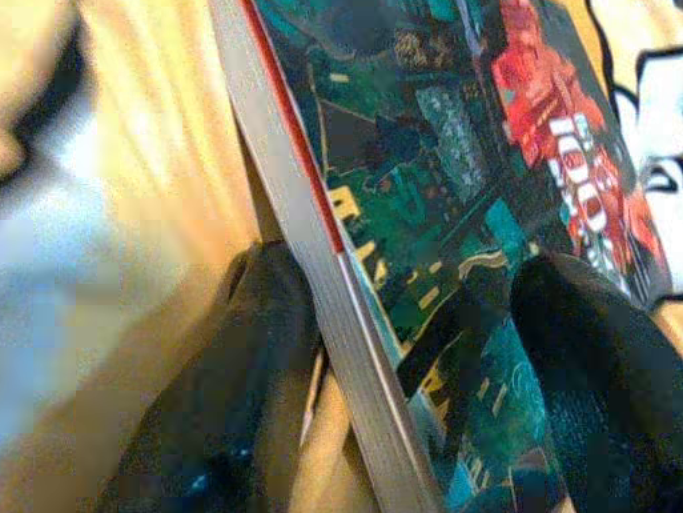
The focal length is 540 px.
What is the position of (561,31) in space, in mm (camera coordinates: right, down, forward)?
(85, -87, 201)

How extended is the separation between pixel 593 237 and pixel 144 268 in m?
0.133

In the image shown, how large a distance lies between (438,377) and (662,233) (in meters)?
0.175

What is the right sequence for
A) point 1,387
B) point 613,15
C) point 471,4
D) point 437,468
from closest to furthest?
point 1,387
point 437,468
point 471,4
point 613,15

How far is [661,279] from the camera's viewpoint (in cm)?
20.2

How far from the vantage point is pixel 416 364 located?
0.095 meters

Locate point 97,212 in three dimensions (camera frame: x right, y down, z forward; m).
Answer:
(-0.037, -0.007, 0.084)

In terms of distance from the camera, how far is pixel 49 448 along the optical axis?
76 mm

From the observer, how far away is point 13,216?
76 mm

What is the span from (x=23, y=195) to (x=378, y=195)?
56mm

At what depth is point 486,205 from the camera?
12.5cm

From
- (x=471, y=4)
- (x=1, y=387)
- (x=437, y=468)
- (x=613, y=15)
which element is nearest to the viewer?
(x=1, y=387)

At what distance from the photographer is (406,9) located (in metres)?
0.122

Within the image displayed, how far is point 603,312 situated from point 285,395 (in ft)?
0.151

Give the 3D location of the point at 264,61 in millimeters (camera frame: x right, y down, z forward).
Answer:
(-13, -33, 92)

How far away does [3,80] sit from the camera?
0.252 feet

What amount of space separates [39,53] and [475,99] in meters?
0.096

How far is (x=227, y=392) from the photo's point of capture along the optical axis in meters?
0.068

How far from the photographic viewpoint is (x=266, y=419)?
69mm

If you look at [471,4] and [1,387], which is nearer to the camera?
[1,387]

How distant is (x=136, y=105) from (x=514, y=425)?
0.305 feet

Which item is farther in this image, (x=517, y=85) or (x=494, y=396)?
(x=517, y=85)

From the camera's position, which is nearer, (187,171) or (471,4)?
(187,171)
